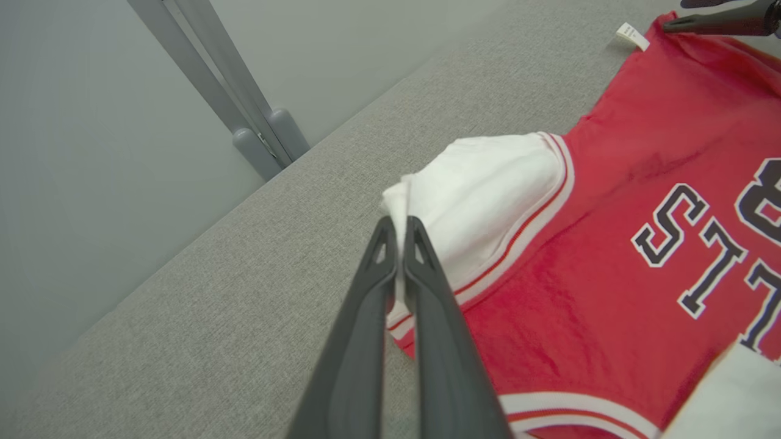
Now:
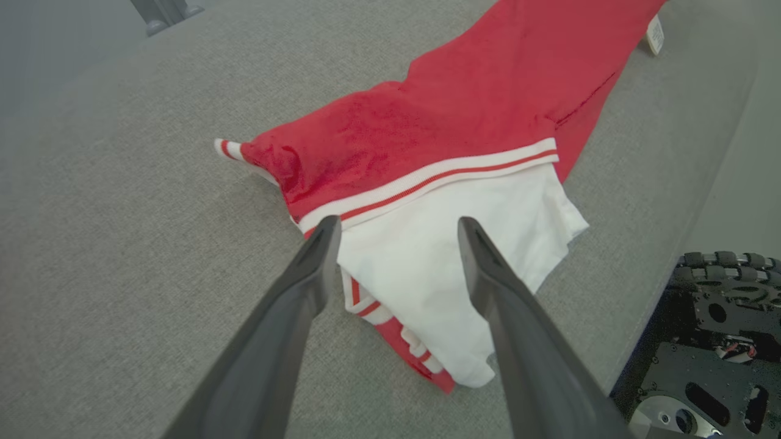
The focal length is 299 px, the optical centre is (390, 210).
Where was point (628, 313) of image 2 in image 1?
out of view
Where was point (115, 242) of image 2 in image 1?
out of view
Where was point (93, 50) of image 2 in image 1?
[187, 170]
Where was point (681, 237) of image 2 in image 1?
out of view
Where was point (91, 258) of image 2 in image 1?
out of view
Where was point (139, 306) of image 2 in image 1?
out of view
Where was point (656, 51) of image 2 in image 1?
out of view
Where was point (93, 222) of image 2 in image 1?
out of view
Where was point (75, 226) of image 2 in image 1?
out of view
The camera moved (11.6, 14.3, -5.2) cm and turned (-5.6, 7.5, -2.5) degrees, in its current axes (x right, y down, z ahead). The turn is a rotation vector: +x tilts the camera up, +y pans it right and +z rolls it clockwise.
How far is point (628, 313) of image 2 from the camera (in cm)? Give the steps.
Same point in image 1: out of view, so can't triangulate
Estimated depth ≈ 18.4 cm
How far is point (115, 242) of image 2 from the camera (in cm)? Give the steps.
Same point in image 1: out of view, so can't triangulate
Estimated depth ≈ 17.6 cm
